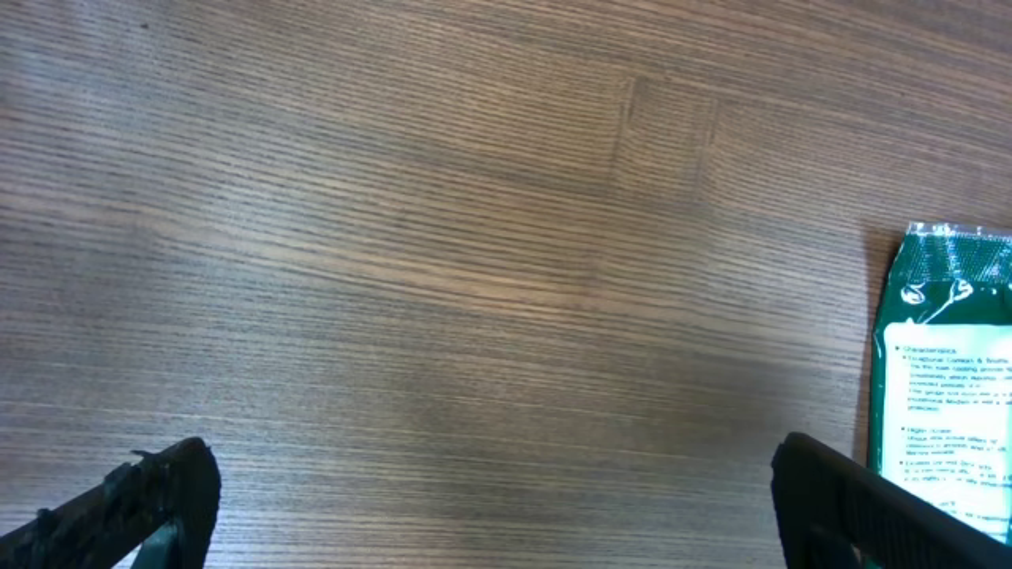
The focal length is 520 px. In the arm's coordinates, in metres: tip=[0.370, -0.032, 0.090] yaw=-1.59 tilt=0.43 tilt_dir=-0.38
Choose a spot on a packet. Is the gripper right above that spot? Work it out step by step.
Packet: at (943, 323)
Where the gripper would land: (462, 357)
Gap right in the picture ~ 0.219 m
Gap up in the picture ~ 0.010 m
Picture right, in the arm's axes = (cos(yaw), sin(yaw)) = (cos(-1.59), sin(-1.59)) = (-0.019, -1.000)
Picture up, in the arm's axes = (-sin(yaw), cos(yaw)) = (1.000, -0.019)
Move = gap right * picture right + gap up * picture up = 0.219 * (-0.019, -1.000) + 0.010 * (1.000, -0.019) = (0.006, -0.219) m
Goal = tip + move = (0.370, -0.032) + (0.006, -0.219) = (0.376, -0.251) m
Length of the move = sqrt(0.006**2 + (-0.219)**2) = 0.219 m
Lined up (within 0.02 m)? 0.219 >= 0.02, so no
